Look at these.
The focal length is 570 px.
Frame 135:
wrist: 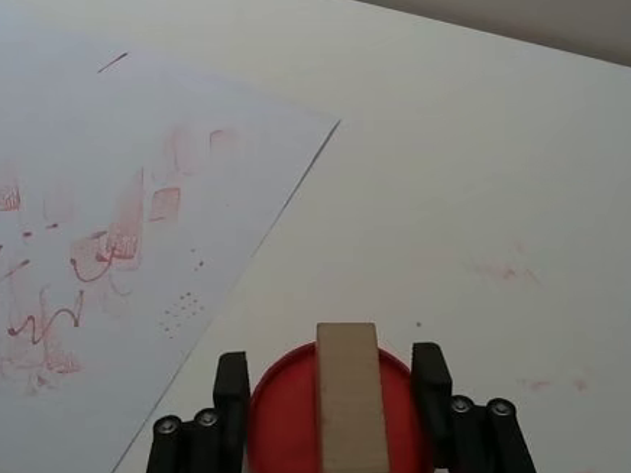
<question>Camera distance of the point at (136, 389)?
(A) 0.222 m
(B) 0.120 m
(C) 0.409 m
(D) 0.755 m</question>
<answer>(A) 0.222 m</answer>
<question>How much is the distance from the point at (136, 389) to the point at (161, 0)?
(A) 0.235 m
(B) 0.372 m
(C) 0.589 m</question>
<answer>(A) 0.235 m</answer>
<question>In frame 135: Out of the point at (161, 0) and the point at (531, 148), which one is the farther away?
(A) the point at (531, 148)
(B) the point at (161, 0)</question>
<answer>(B) the point at (161, 0)</answer>
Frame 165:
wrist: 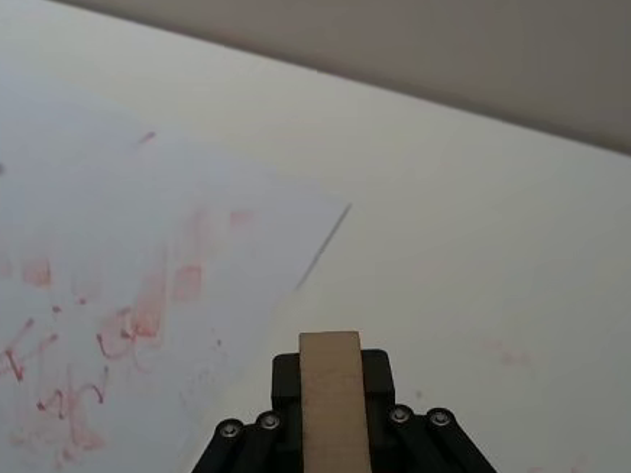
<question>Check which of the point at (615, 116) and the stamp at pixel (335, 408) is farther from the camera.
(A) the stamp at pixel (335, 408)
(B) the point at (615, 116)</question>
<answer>(B) the point at (615, 116)</answer>
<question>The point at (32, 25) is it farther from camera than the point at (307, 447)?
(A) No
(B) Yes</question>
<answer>(B) Yes</answer>
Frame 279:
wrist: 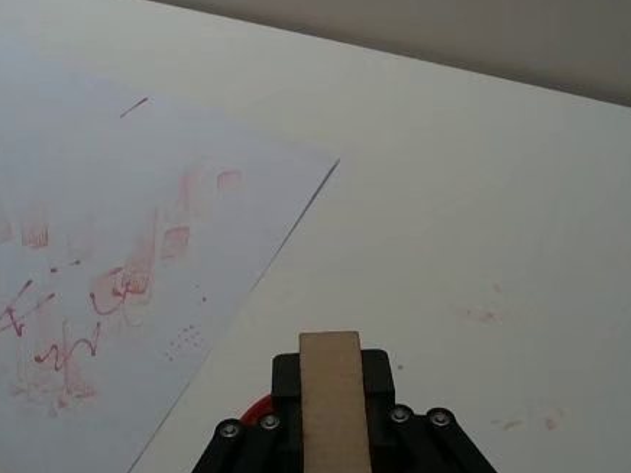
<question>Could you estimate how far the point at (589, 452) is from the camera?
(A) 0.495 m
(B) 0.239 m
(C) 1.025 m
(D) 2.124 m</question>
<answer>(B) 0.239 m</answer>
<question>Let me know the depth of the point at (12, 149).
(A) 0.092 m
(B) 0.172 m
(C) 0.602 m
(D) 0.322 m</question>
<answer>(D) 0.322 m</answer>
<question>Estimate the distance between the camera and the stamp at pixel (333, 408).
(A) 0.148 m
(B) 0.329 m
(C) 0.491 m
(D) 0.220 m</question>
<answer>(A) 0.148 m</answer>
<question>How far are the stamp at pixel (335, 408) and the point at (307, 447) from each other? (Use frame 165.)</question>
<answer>0.012 m</answer>
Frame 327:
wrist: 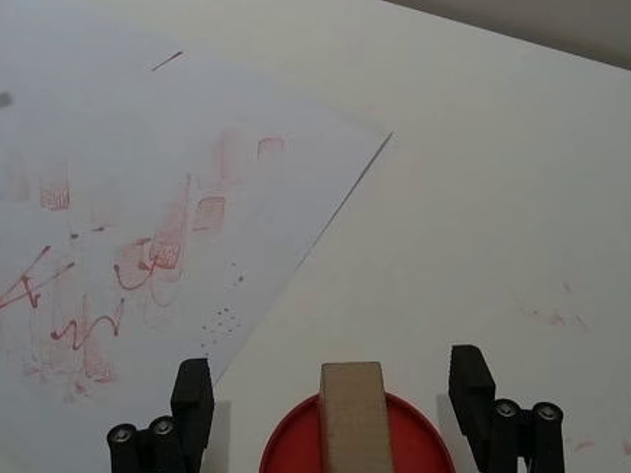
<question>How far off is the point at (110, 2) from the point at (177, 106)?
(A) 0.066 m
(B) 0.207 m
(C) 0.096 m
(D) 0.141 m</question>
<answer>(C) 0.096 m</answer>
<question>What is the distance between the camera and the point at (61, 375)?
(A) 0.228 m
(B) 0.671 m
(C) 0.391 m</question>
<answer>(A) 0.228 m</answer>
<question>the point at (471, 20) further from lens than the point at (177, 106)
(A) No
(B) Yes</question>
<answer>(B) Yes</answer>
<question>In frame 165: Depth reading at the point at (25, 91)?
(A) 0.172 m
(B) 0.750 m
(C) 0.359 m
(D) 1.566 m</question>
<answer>(C) 0.359 m</answer>
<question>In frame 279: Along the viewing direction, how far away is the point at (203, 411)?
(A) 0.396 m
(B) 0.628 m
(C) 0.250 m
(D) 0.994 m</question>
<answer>(C) 0.250 m</answer>
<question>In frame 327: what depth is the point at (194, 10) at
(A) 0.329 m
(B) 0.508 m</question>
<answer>(A) 0.329 m</answer>
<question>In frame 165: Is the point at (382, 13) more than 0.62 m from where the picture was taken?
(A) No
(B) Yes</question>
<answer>(A) No</answer>
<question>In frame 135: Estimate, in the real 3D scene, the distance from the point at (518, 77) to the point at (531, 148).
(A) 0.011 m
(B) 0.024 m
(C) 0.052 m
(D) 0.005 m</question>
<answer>(C) 0.052 m</answer>
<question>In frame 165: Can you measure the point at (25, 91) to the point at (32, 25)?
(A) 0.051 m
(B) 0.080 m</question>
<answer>(B) 0.080 m</answer>
